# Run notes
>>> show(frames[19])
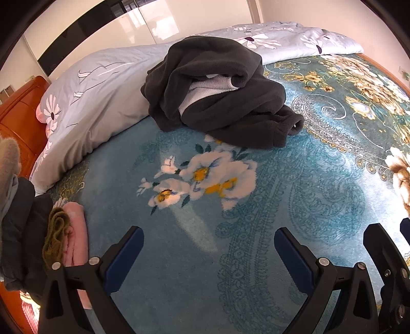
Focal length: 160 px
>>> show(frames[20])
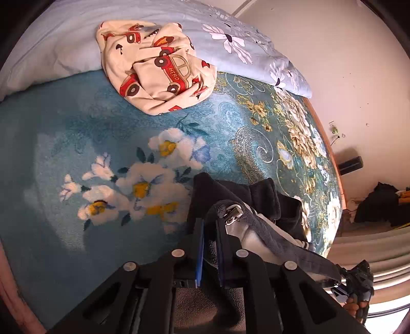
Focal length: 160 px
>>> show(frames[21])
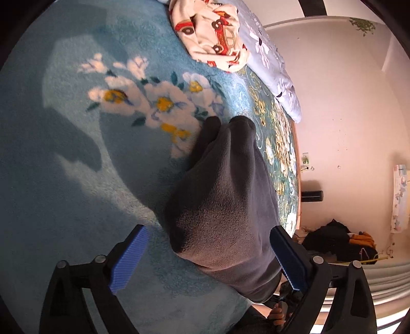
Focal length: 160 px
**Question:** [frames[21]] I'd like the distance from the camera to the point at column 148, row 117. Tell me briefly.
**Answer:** 15.2 cm or so.

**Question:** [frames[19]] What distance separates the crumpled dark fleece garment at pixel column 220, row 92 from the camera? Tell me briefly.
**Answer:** Roughly 21.5 cm from the viewpoint.

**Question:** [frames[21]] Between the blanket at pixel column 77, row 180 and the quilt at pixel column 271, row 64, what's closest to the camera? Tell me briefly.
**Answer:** The blanket is the nearer one.

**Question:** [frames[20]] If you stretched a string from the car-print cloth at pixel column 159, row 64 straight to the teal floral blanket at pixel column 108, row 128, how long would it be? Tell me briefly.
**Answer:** Straight line: 13.5 cm.

